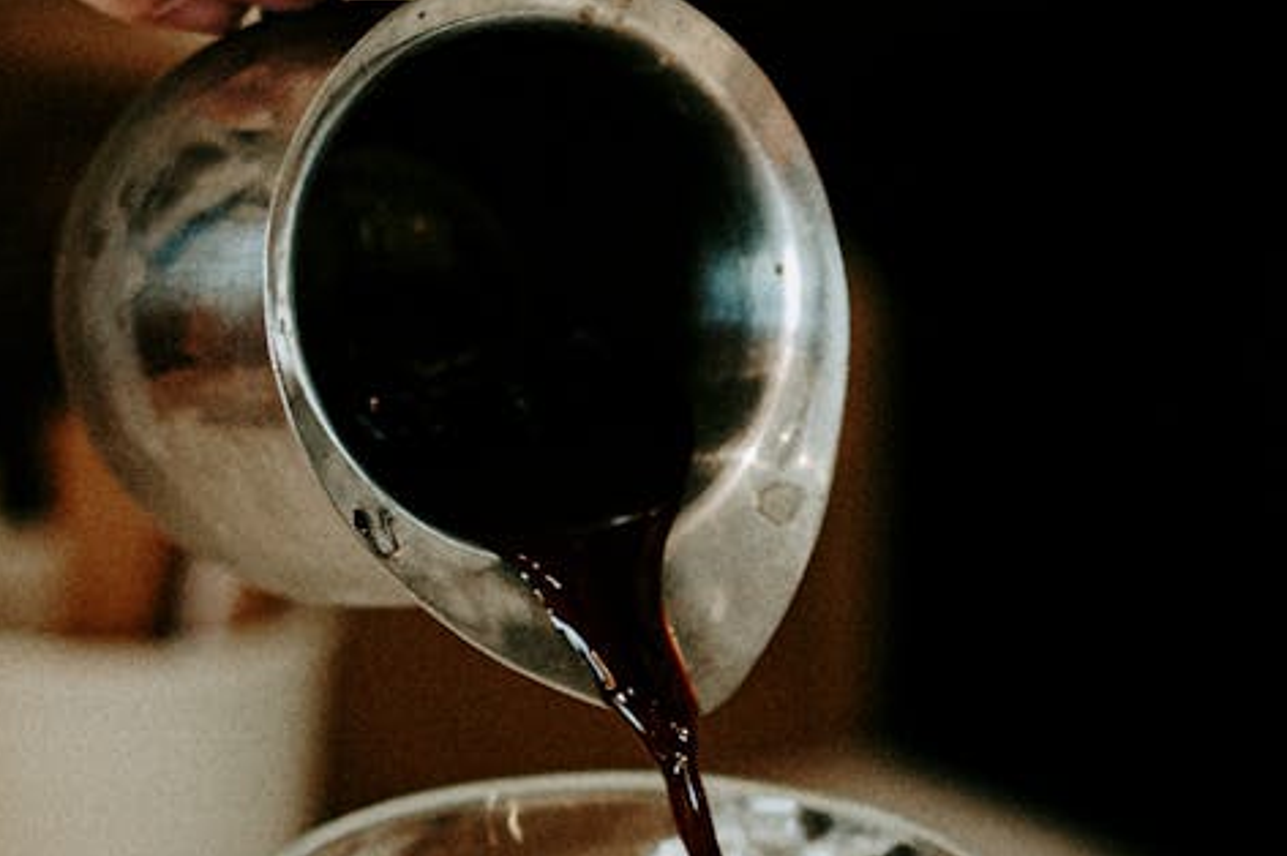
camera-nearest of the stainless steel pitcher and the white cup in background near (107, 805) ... The stainless steel pitcher
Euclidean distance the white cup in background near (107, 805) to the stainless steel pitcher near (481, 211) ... 8.2 inches
